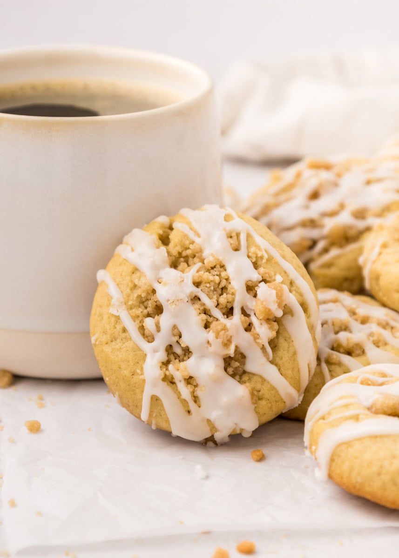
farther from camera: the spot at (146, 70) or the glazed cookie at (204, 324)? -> The spot at (146, 70).
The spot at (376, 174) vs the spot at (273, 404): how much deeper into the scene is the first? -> 3.6 in.
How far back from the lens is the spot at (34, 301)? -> 15.7 in.
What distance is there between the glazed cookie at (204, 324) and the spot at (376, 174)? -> 5.1 in.
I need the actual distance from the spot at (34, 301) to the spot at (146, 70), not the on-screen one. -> 4.2 in.
